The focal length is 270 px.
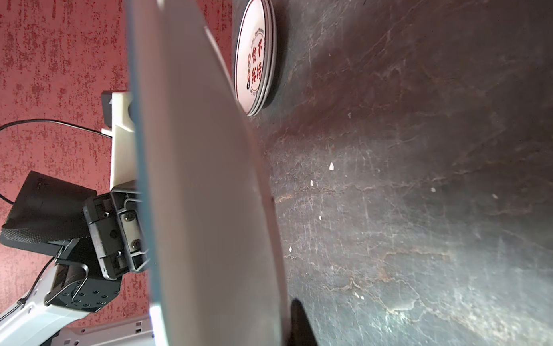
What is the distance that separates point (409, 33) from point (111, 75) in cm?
74.2

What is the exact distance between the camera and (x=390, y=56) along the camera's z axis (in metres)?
0.231

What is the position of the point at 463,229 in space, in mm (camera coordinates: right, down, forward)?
(120, 34, 178)

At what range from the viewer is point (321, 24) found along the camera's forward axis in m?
0.330

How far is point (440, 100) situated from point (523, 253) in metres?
0.099

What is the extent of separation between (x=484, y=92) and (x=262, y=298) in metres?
0.178

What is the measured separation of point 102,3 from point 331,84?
714 millimetres

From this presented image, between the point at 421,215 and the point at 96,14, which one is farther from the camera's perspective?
the point at 96,14

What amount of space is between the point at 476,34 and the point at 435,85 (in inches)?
1.39

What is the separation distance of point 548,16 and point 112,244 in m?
0.311

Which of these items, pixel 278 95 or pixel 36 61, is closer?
pixel 278 95

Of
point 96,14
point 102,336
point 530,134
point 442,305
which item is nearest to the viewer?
point 530,134

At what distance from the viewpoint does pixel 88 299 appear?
0.296 metres

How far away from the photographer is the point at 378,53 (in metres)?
0.244

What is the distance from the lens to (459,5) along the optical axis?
0.580 ft

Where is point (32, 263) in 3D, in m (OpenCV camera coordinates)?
(-0.610, 0.210, 0.653)

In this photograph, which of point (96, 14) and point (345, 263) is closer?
point (345, 263)

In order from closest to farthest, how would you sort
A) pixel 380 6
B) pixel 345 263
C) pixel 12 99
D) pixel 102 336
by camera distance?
pixel 380 6
pixel 345 263
pixel 102 336
pixel 12 99

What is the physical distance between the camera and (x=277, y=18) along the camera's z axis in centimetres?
45.3

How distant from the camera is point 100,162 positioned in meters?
0.697

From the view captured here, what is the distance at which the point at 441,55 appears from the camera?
0.190 meters

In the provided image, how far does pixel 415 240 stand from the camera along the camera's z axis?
211mm

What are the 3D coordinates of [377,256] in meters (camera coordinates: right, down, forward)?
(0.091, 0.070, 0.249)
